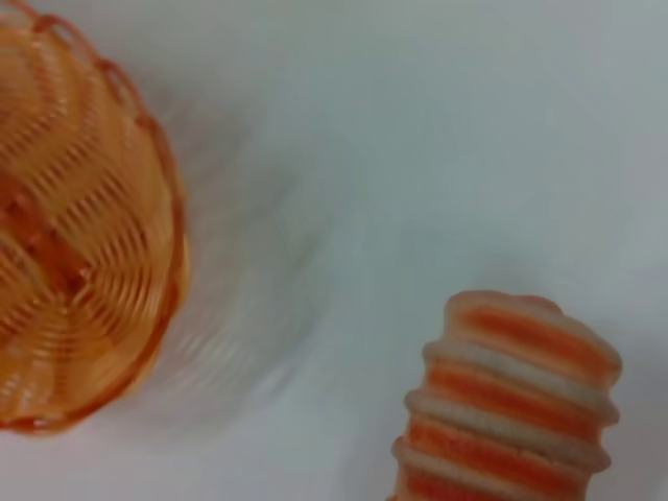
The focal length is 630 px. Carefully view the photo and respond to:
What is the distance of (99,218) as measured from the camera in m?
0.25

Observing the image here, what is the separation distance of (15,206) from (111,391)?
0.315ft

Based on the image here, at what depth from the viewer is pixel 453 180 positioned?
10.09 inches

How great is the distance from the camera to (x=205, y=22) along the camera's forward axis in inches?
11.28

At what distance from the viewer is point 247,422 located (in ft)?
0.78

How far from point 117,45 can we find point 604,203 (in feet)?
0.72

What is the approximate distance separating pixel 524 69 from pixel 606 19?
4.1 cm

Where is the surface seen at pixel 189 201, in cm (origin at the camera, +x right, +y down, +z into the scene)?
(-6.3, -2.1, 26.4)

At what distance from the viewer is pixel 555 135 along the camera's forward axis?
257mm

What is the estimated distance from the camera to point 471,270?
0.25m

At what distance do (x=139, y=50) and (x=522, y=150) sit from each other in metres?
0.17

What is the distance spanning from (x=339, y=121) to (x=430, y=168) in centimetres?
4.4

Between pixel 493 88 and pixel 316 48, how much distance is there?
0.256 ft

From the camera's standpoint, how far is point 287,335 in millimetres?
246

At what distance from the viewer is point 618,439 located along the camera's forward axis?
0.738ft

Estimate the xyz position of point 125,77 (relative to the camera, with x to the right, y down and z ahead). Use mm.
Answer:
(-93, -76, 276)

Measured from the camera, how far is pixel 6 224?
0.835 ft

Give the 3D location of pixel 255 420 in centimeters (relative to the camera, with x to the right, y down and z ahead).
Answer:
(-3.2, 6.3, 23.8)
